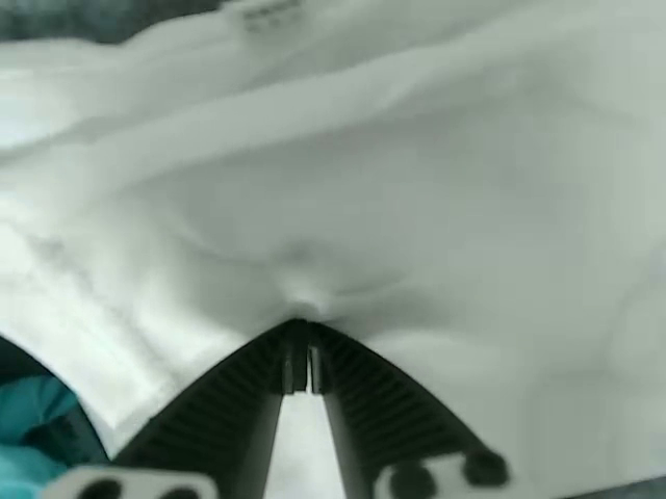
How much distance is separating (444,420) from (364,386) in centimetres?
2.3

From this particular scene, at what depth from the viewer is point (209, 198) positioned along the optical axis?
14.6cm

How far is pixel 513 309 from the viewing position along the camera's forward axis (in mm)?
161

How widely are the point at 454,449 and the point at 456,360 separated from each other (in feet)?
0.238

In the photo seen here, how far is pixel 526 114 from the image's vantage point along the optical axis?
138 millimetres

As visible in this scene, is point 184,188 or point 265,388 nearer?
point 265,388

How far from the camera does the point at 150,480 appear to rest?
8.2 centimetres

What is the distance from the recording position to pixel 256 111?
13.6 centimetres

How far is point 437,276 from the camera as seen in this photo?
15.6 centimetres

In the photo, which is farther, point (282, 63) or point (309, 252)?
point (309, 252)

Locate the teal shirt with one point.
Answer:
(31, 426)

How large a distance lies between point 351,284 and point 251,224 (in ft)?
0.127

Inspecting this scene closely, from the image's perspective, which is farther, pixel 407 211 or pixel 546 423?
pixel 546 423

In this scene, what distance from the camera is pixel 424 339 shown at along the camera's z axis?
16.6cm

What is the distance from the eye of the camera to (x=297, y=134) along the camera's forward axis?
0.138 meters

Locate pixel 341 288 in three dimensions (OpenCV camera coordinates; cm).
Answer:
(0.4, 1.3, 15.8)

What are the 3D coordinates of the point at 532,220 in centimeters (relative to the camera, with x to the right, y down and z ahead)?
(6.4, -0.9, 15.0)

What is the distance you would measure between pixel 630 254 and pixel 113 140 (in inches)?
6.52

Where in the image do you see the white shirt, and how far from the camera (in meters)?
[416,208], 0.148 meters
